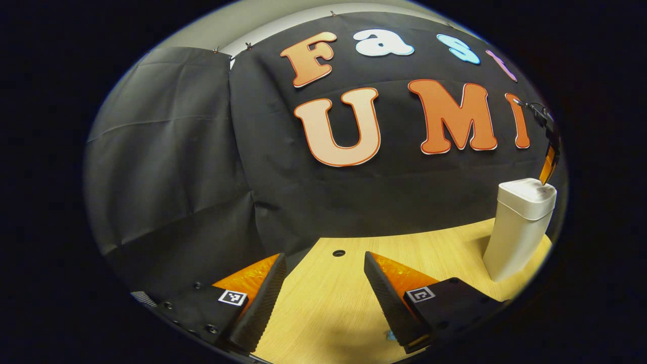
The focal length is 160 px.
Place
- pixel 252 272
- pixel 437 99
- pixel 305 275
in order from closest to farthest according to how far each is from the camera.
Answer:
pixel 252 272, pixel 437 99, pixel 305 275

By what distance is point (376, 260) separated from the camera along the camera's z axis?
0.123 m

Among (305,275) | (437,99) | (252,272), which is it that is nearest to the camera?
(252,272)

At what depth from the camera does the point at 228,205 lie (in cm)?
63.6

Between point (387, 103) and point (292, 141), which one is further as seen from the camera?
point (292, 141)

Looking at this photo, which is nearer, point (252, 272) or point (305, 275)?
point (252, 272)

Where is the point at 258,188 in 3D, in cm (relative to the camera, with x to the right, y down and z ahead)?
(-31.3, 1.6, 73.9)

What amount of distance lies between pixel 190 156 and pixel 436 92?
98.3cm

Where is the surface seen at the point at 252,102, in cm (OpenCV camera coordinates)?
(-33.8, -45.4, 63.2)

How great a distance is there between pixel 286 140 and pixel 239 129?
248 millimetres

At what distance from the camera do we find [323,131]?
619mm

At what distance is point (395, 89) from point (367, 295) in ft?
2.613

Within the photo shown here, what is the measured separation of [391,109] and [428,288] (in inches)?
23.75

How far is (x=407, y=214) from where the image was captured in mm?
606

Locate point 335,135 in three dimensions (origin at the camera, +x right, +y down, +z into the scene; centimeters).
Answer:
(5.0, -22.5, 61.1)

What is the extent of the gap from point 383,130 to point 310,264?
2.212 feet

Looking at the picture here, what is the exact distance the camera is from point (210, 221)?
21.61 inches

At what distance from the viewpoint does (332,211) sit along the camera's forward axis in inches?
29.33

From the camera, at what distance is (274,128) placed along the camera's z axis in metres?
0.682

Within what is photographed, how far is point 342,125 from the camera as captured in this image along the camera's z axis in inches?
23.06

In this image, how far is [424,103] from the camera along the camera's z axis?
42.1 centimetres

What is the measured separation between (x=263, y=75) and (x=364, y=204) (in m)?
0.878

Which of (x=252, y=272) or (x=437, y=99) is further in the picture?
(x=437, y=99)
